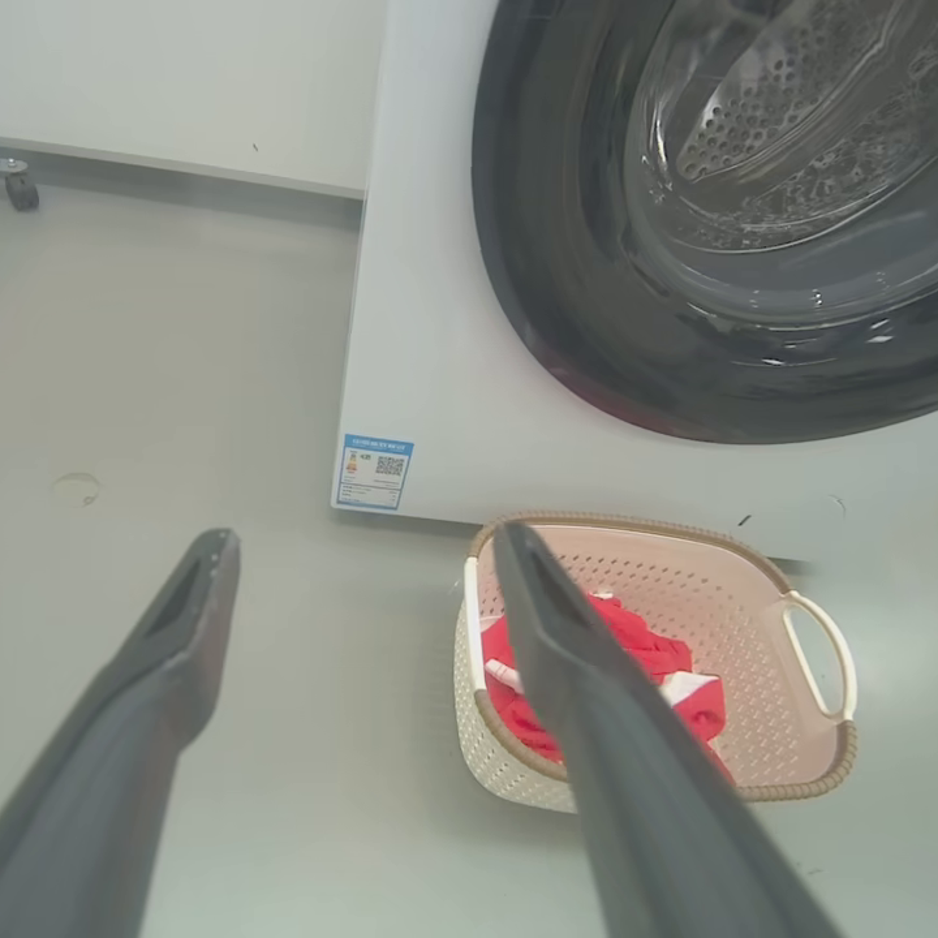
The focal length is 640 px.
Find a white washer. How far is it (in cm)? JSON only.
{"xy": [474, 440], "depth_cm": 61.2}
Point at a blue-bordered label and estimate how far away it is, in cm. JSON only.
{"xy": [375, 460], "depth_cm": 64.2}
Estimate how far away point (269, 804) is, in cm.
52.5
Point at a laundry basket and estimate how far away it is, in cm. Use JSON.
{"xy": [706, 590], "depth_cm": 61.7}
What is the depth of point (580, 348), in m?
0.479
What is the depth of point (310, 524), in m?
0.718
